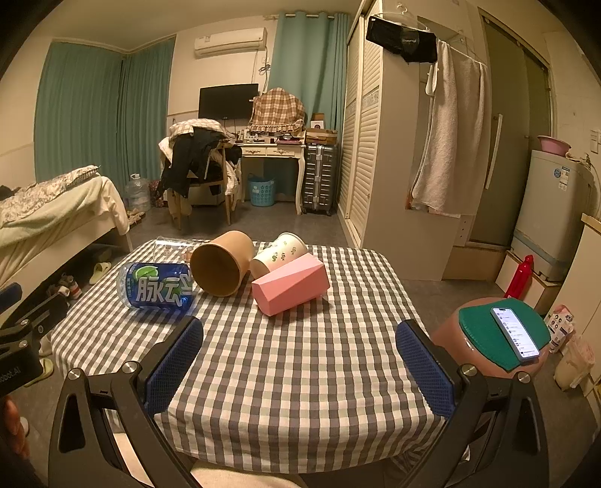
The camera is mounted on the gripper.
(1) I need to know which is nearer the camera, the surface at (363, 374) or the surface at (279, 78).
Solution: the surface at (363, 374)
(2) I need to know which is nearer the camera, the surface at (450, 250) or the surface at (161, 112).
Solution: the surface at (450, 250)
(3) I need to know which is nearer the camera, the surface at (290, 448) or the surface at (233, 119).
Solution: the surface at (290, 448)
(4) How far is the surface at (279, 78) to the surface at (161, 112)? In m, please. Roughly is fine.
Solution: 1.7 meters
